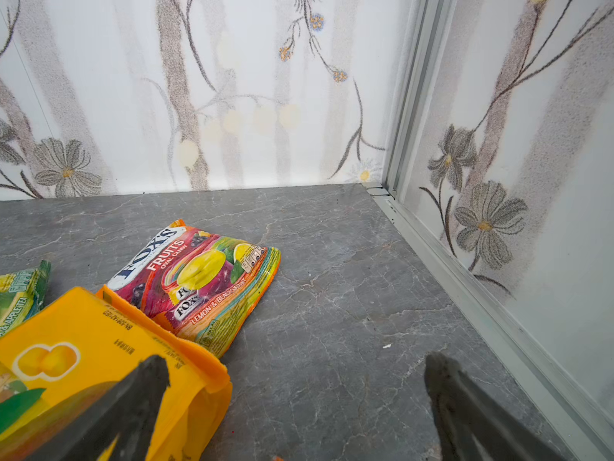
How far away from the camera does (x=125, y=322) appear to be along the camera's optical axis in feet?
0.550

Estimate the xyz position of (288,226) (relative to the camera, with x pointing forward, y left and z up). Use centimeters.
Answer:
(37.8, 2.8, 0.6)

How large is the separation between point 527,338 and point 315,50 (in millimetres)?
462

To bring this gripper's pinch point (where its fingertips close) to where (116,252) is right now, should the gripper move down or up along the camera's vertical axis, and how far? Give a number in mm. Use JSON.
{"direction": "up", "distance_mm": 22}

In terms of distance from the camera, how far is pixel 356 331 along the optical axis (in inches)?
9.83

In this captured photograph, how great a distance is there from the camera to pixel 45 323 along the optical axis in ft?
0.533

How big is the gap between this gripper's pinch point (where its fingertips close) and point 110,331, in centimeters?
13.7

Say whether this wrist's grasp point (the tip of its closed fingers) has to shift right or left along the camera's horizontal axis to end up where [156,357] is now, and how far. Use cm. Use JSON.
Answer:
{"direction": "left", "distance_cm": 4.9}

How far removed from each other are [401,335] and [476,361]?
0.199ft

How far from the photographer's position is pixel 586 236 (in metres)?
0.260

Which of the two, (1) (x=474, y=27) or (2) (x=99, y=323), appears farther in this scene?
(1) (x=474, y=27)

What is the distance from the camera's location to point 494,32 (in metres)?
0.318

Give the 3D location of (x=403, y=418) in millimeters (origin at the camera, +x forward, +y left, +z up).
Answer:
(197, -69, -127)

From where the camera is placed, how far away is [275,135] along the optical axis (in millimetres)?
473

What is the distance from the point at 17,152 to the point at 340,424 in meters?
0.593

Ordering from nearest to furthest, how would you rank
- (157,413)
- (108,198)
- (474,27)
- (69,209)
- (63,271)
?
(157,413)
(63,271)
(474,27)
(69,209)
(108,198)

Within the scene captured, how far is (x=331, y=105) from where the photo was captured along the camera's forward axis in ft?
1.536

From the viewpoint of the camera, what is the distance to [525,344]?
0.921 feet

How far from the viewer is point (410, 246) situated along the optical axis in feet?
1.175

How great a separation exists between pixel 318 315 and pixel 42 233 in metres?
0.382

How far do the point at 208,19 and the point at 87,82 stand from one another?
20.6 centimetres

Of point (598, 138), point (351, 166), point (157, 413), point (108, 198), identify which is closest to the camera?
point (157, 413)

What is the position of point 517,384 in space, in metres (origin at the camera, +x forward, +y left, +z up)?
(0.224, -0.169, -0.116)

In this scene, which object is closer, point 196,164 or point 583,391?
point 583,391

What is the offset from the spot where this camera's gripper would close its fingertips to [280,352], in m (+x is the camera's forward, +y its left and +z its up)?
(0.133, 0.017, -0.052)

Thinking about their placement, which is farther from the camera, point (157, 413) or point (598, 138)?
point (598, 138)

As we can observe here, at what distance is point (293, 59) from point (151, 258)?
35.8 centimetres
